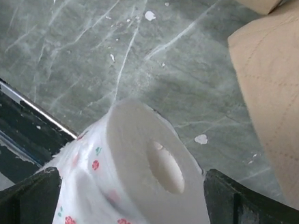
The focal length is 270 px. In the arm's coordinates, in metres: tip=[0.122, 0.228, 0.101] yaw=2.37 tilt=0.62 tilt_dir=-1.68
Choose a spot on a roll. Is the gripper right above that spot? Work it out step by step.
Roll: pixel (131, 210)
Where the gripper would land: (182, 120)
Offset right in the picture ≈ 0.000 m
Offset up in the picture ≈ -0.021 m
Picture right, in the arm's axes = (cos(yaw), sin(yaw)) = (cos(2.37), sin(2.37)) = (-0.717, 0.697)
Picture up, in the arm's axes = (-sin(yaw), cos(yaw)) = (-0.697, -0.717)
Move = offset right × picture right + offset up × picture up = 0.000 × (-0.717, 0.697) + (-0.021) × (-0.697, -0.717) = (0.015, 0.015) m
Goal = tip + move = (0.122, 0.228) + (0.015, 0.015) = (0.137, 0.243) m
Length of the move = √(0.015² + 0.015²) = 0.021 m
Lined up (within 0.02 m)? 0.021 ≥ 0.02, so no
